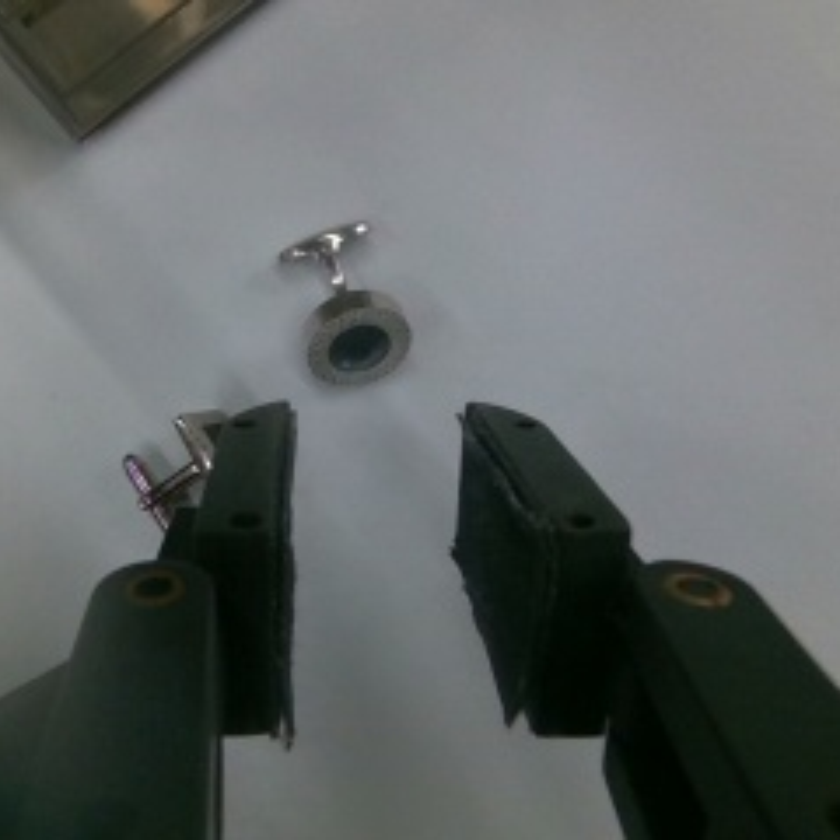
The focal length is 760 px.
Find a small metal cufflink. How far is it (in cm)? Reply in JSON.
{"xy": [358, 334], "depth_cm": 12.5}
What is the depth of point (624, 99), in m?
0.134
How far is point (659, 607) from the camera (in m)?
0.066
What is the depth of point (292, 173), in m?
0.139
